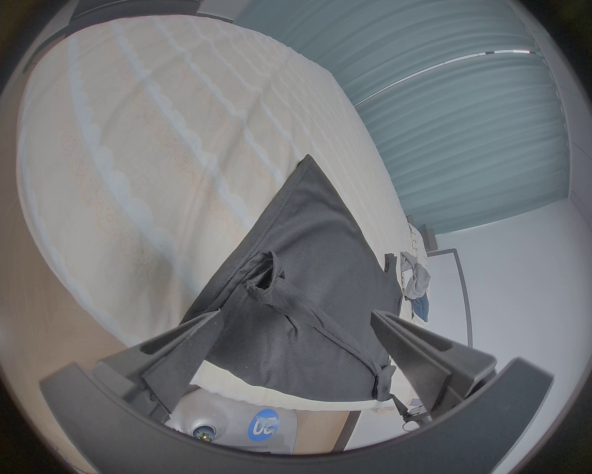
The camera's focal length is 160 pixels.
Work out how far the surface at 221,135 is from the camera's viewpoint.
About 0.147 m.
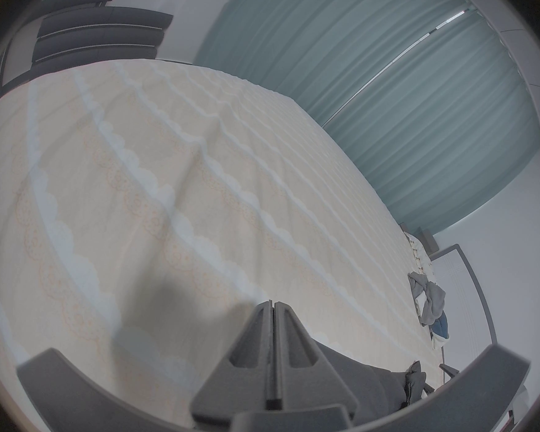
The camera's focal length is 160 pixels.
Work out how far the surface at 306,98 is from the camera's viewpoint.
About 1.181 m.
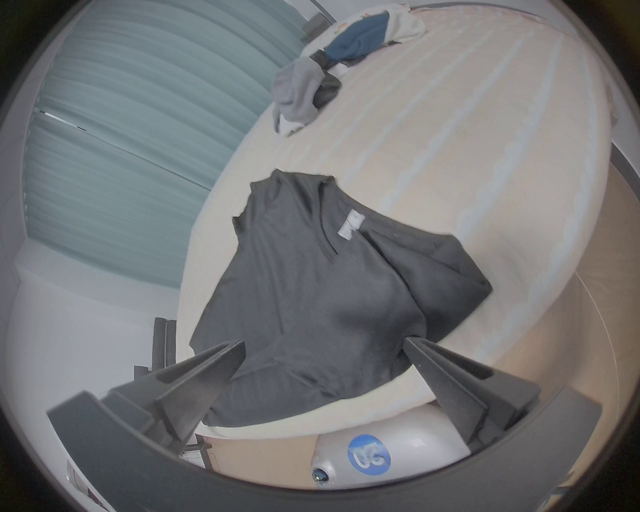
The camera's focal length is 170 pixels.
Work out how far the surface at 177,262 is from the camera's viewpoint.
About 1.783 m.
